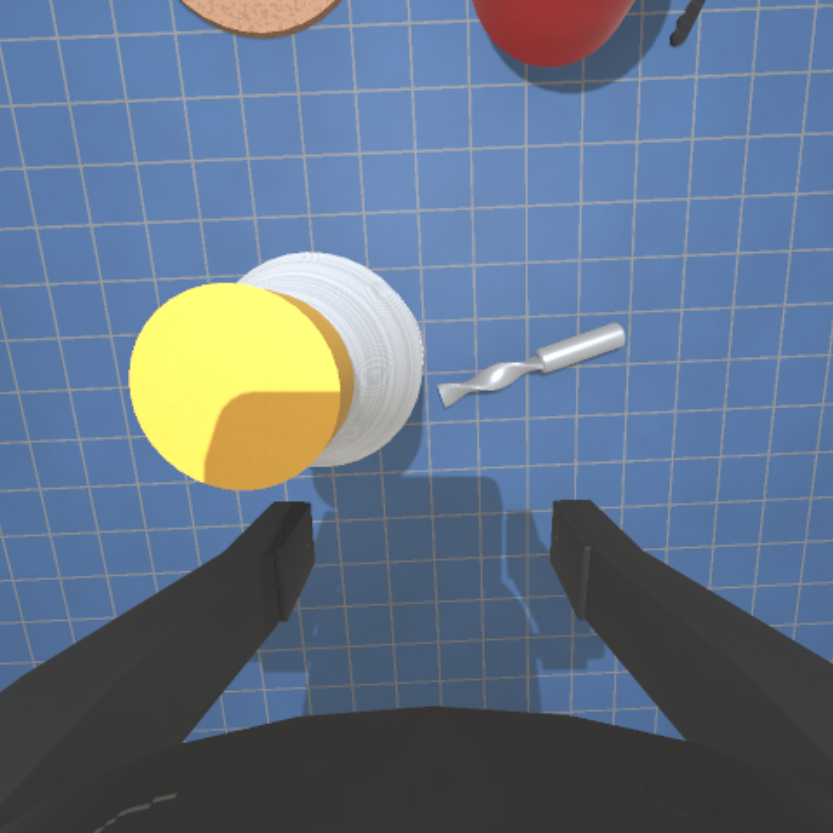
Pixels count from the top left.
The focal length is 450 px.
For the fingertips to meet the drill bit located at [540, 360], what sideways, vertical and forward/back shift is required?
1: left 5cm, then down 4cm, then forward 10cm
2: right 5cm, then up 4cm, then forward 10cm
3: right 5cm, then down 4cm, then forward 10cm
4: left 5cm, then up 4cm, then forward 10cm
Answer: 2
What is the separation between the fingertips and the bottle located at [276, 372]?
1: 8cm
2: 16cm
Answer: 1
After a 4.4cm push forward along its pointing axis, is the end effector still shy of the spot at [596, 172]?
1: No
2: Yes
Answer: 2
I need to line up with the spot at [596, 172]. How far sideways?
1: right 8cm
2: left 8cm
Answer: 1
